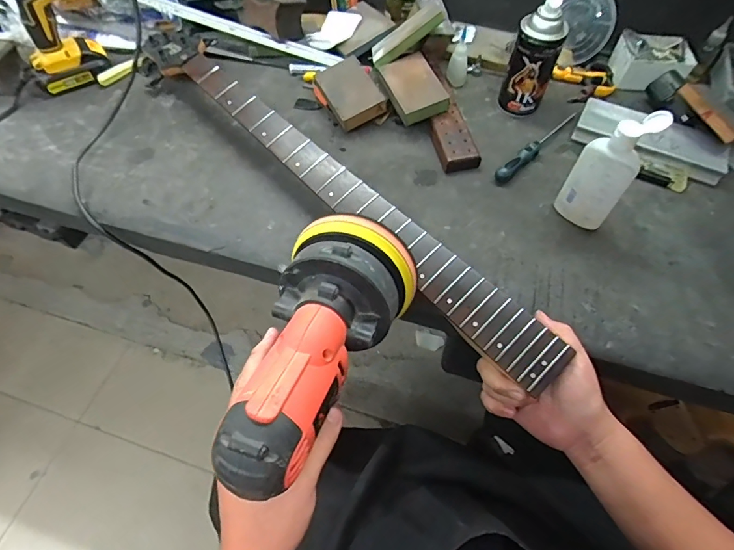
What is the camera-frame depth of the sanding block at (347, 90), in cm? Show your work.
Opposite edges: (337, 63), (367, 122)
Actual size across the line of sight ≈ 9.7 cm
Size in pixels = √((367 - 337)² + (122 - 63)²) = 66 px
Focal length ≈ 430 px
Depth = focal length · actual size / size in pixels = 430 · 9.7 / 66 = 63.2 cm
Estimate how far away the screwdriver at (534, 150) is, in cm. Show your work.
Opposite edges: (495, 182), (577, 112)
Actual size across the line of sight ≈ 15.5 cm
Size in pixels = √((577 - 495)² + (182 - 112)²) = 108 px
Depth = focal length · actual size / size in pixels = 430 · 15.5 / 108 = 61.7 cm
